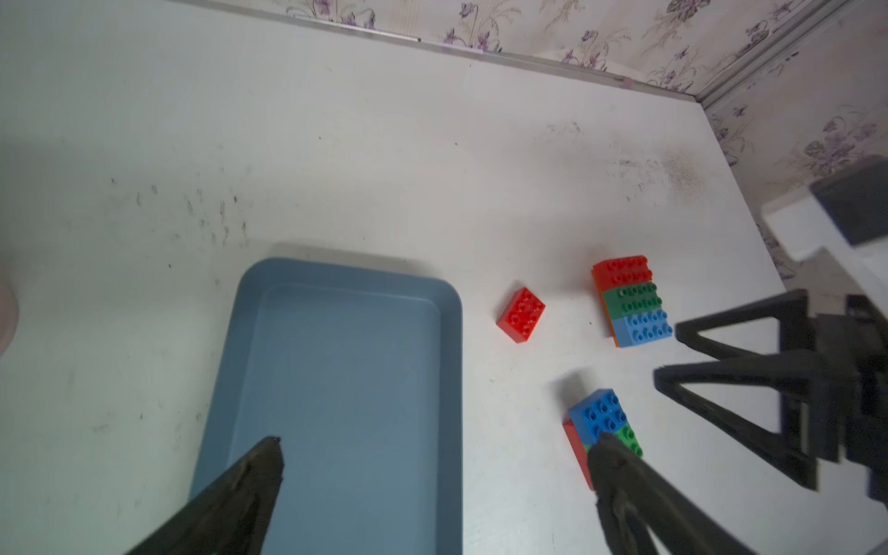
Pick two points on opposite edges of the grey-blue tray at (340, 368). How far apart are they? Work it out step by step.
Physical span ≈ 18.7 cm
Edges: (210, 406), (461, 406)
Span in the image = 461 − 210 = 251 px
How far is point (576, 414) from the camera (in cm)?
30.7
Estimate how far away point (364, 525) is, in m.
0.250
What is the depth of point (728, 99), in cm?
65.2
